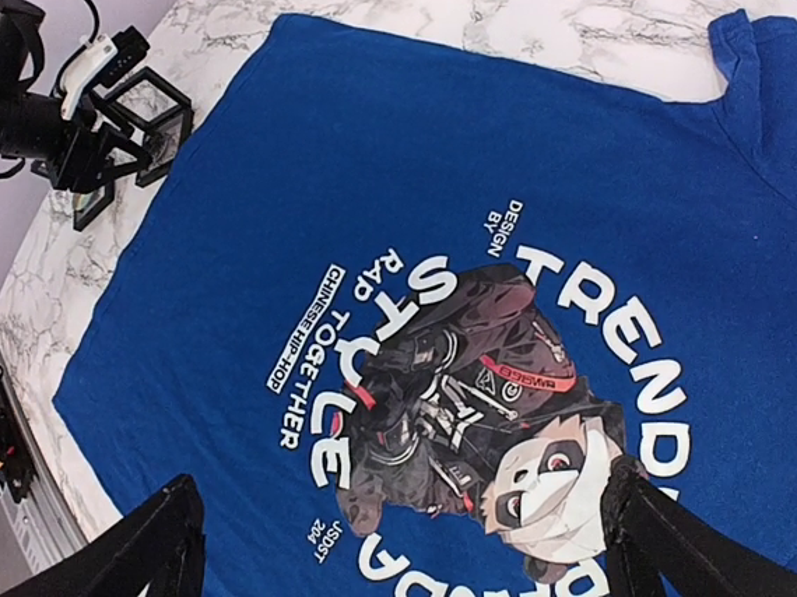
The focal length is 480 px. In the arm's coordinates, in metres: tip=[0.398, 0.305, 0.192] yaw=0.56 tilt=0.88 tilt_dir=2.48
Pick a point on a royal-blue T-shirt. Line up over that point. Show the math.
Royal-blue T-shirt: pixel (429, 281)
Spot straight below the gripper: (516, 462)
Gap right in the picture ≈ -0.044 m
Gap up in the picture ≈ 0.108 m
Picture right, in the arm's axes = (cos(yaw), sin(yaw)) = (cos(0.56), sin(0.56)) = (0.847, 0.531)
Picture up, in the arm's axes = (-sin(yaw), cos(yaw)) = (-0.531, 0.847)
Move = gap right × picture right + gap up × picture up = -0.044 × (0.847, 0.531) + 0.108 × (-0.531, 0.847) = (-0.095, 0.068) m
Goal = tip + move = (0.398, 0.305) + (-0.095, 0.068) = (0.303, 0.373) m
Distance to move = √((-0.095)² + 0.068²) = 0.117 m
Lined up to begin with (within 0.02 m)? 0.117 ≥ 0.02, so no
